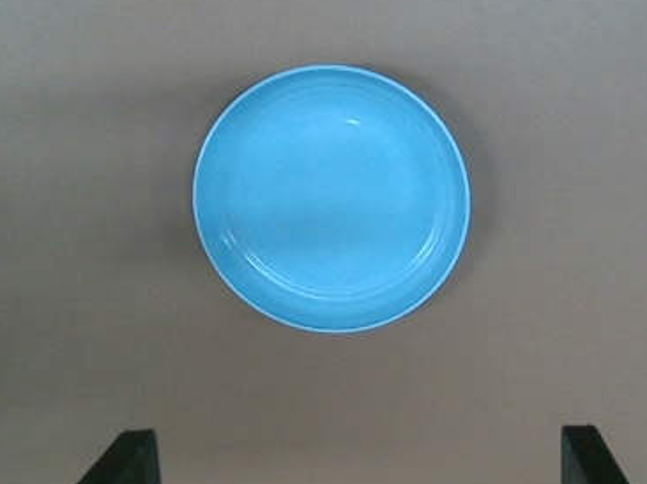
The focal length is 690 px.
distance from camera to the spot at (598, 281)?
About 50.3 centimeters.
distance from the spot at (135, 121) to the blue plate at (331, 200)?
The distance is about 15.5 centimeters.
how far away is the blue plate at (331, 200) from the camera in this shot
That's 50.7 centimeters.
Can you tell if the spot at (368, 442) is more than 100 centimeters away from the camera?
no
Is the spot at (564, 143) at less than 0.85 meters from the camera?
yes
